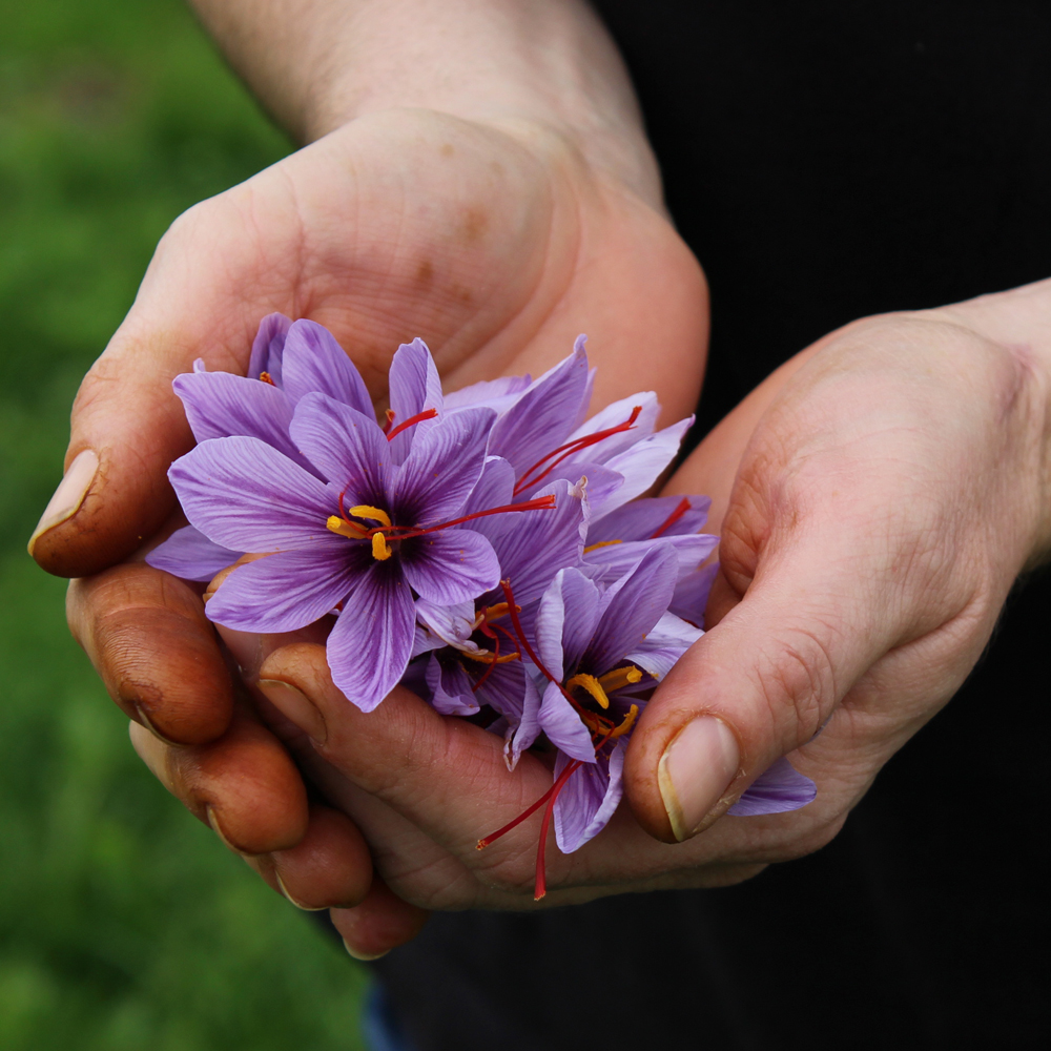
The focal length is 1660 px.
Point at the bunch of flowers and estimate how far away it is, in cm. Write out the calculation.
Pixel: (457, 551)
Opposite edges: (179, 393), (809, 782)
Size in pixels = sqrt((809 - 179)^2 + (782 - 393)^2) = 740 px
True size ≈ 12.3 cm
Depth = focal length * true size / size in pixels = 1660 * 12.3 / 740 = 27.6 cm
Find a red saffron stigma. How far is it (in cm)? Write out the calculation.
Pixel: (457, 521)
Opposite edges: (369, 534), (554, 500)
Size in pixels = sqrt((554 - 369)^2 + (534 - 500)^2) = 188 px
True size ≈ 3.1 cm
Depth = focal length * true size / size in pixels = 1660 * 3.1 / 188 = 27.4 cm
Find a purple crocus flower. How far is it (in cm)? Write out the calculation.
Pixel: (342, 533)
Opposite edges: (181, 501), (493, 555)
Size in pixels = sqrt((493 - 181)^2 + (555 - 501)^2) = 317 px
True size ≈ 5.2 cm
Depth = focal length * true size / size in pixels = 1660 * 5.2 / 317 = 27.2 cm
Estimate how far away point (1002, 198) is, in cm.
35.5
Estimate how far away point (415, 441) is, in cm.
27.2
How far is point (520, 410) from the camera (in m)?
0.288
